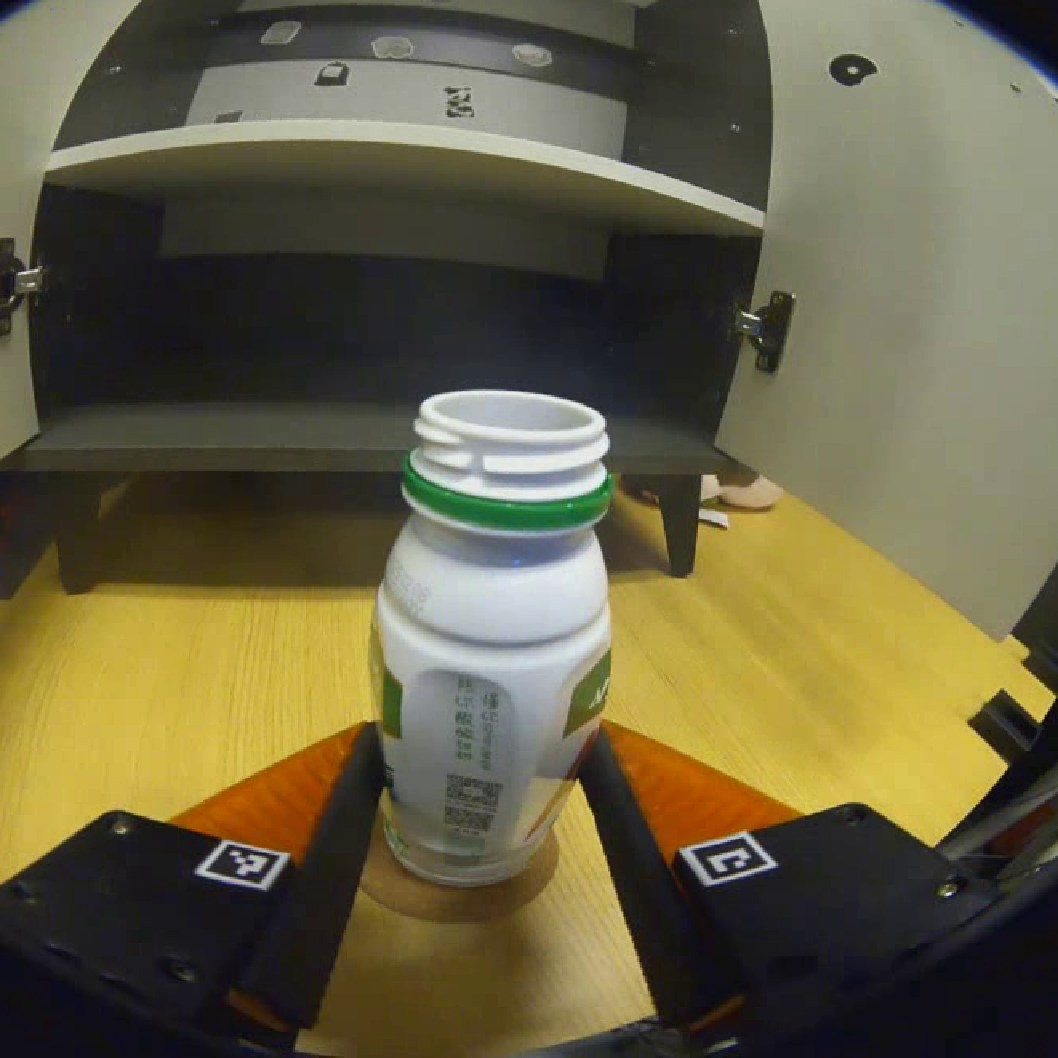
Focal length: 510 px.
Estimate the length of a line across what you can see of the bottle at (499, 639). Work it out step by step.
True size ~ 4.7 cm
Endpoints: (373, 638), (610, 640)
Size in the image = sqrt((610 - 373)**2 + (640 - 638)**2) = 237 px
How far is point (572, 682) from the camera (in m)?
0.093
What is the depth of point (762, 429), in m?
0.303
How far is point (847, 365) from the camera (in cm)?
23.2
